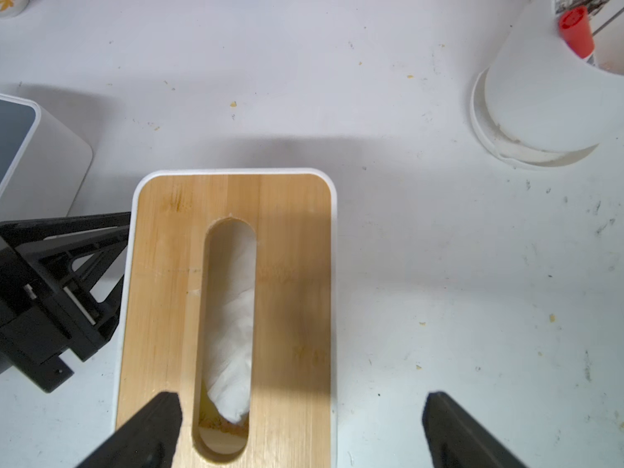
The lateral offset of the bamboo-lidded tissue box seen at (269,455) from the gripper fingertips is 1.4 centimetres left.
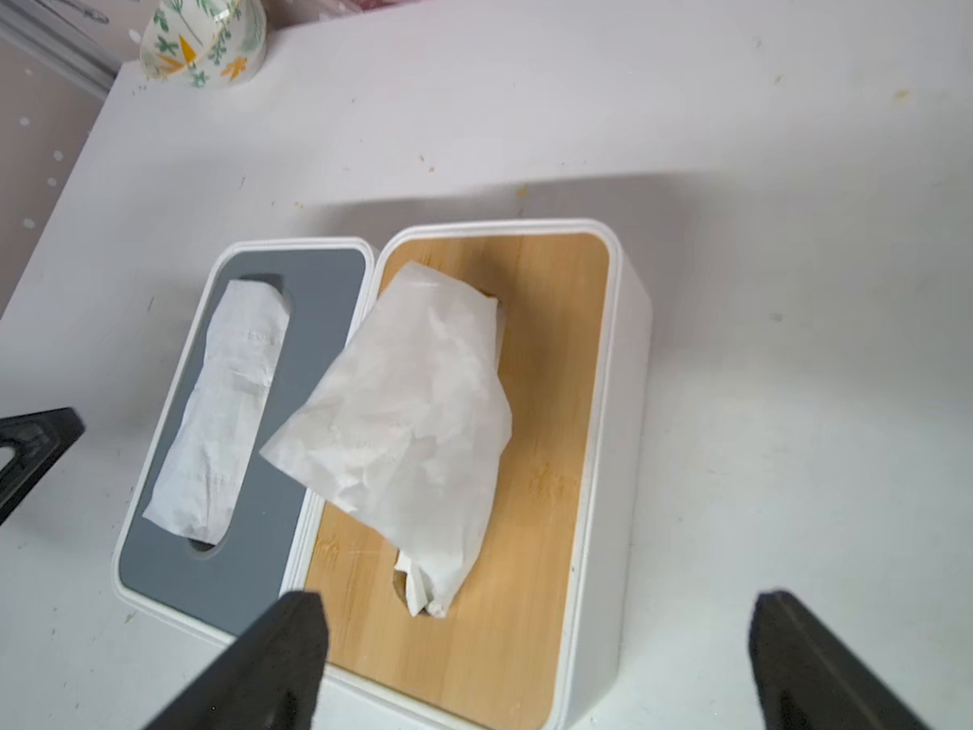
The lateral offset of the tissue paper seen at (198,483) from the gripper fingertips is 15.9 centimetres left.
